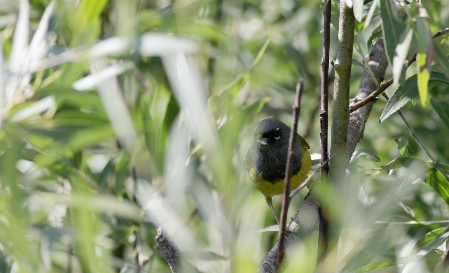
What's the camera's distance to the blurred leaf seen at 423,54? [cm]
57.0cm.
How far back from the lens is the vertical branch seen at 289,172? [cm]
54.2cm.
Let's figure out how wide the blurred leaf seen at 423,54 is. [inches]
0.5in.
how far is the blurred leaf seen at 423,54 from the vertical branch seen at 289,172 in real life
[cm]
15.5cm.
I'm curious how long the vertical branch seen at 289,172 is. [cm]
15.3cm.
